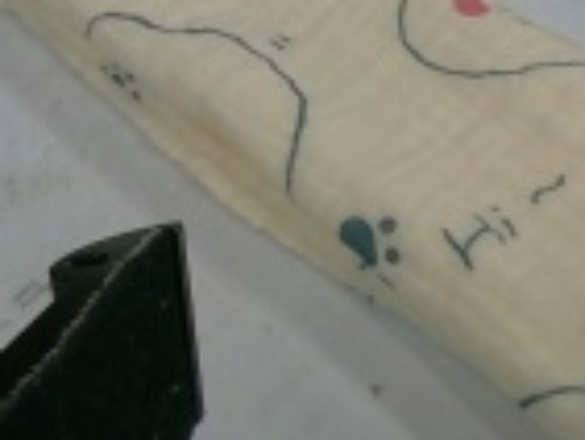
Question: What is the distance between the camera and point x=475, y=180? Answer in mm. Leave out the unit.
Answer: 160

Question: What is the distance between the camera and point x=130, y=172? Answer in mm. Leave out the unit.
Answer: 221

Question: What is the distance between the camera and point x=313, y=180? Answer in mm. Leave out the unit.
Answer: 170

Question: What is the distance between the camera and point x=408, y=176? Answer in mm. Leave out the unit.
Answer: 163

